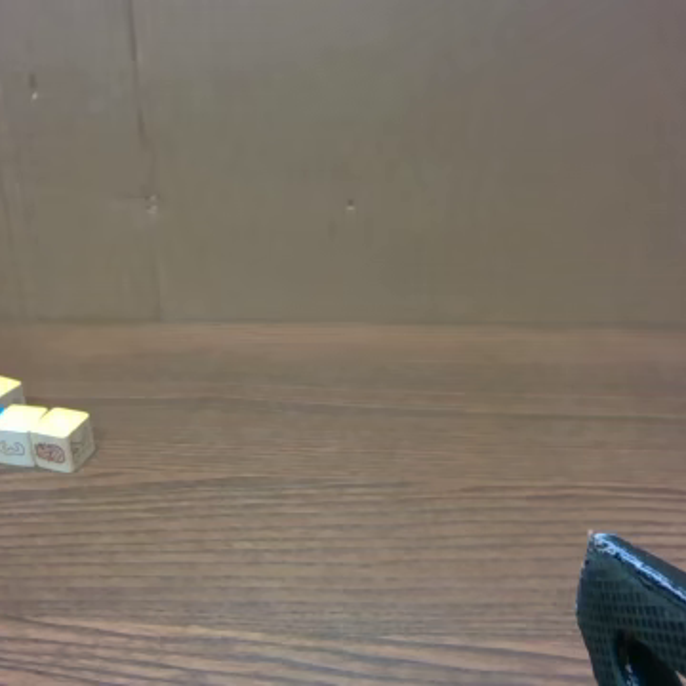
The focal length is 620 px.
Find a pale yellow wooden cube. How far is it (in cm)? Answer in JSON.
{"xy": [63, 441], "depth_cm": 40.8}
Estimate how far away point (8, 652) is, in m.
0.293
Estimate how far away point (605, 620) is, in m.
0.087
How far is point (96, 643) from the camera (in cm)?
29.8
